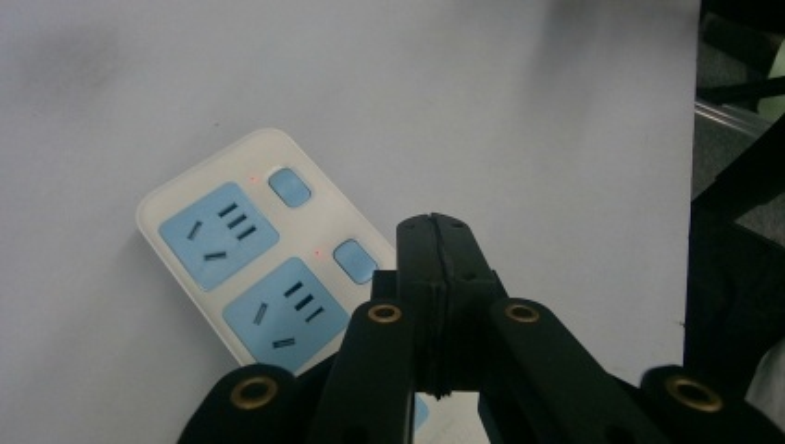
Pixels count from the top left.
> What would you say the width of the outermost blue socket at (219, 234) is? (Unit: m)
Maybe 0.034 m.
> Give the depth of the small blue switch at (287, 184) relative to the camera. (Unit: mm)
Roughly 168 mm from the viewpoint.
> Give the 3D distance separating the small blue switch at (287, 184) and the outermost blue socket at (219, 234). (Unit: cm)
3.4 cm or so.
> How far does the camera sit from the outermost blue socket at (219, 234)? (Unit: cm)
That's 15.5 cm.
